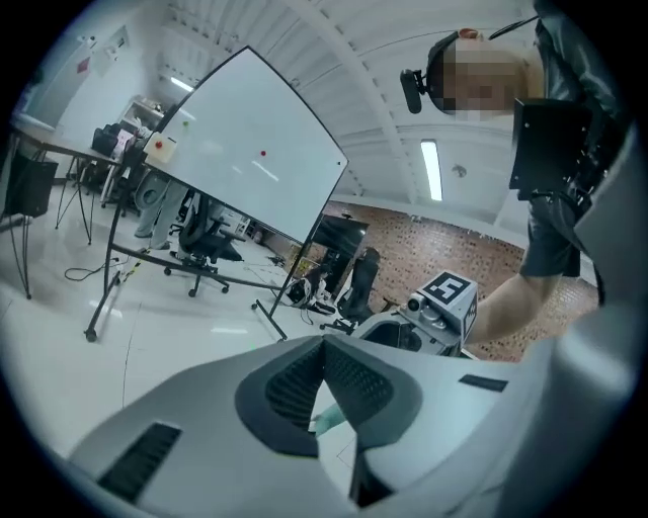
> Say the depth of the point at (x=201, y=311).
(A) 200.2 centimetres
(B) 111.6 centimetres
(B)
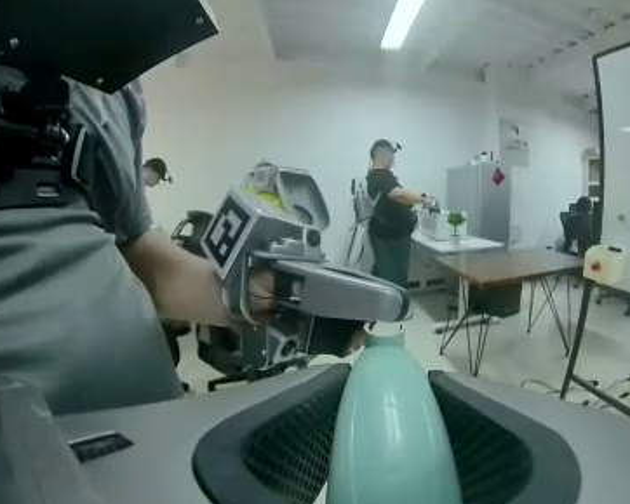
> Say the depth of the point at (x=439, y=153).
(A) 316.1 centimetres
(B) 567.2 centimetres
(A)
